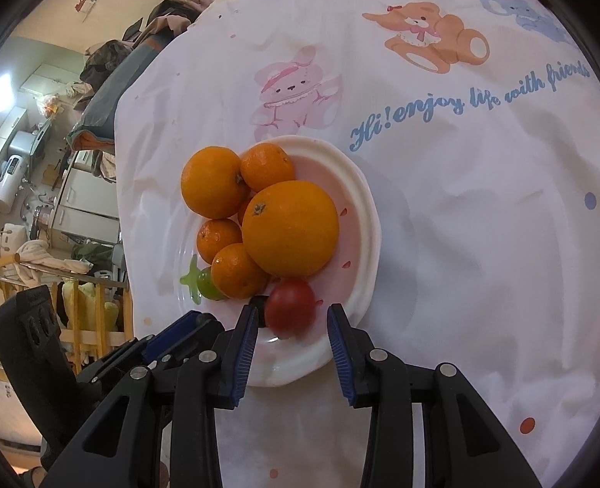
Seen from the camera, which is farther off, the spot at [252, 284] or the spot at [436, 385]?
It would be the spot at [252, 284].
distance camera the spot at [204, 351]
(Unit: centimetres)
About 8cm.
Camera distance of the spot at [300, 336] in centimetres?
It's roughly 15cm from the lens.
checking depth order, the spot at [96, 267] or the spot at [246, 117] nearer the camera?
The closer one is the spot at [246, 117].
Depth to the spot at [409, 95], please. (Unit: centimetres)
Maybe 13cm.
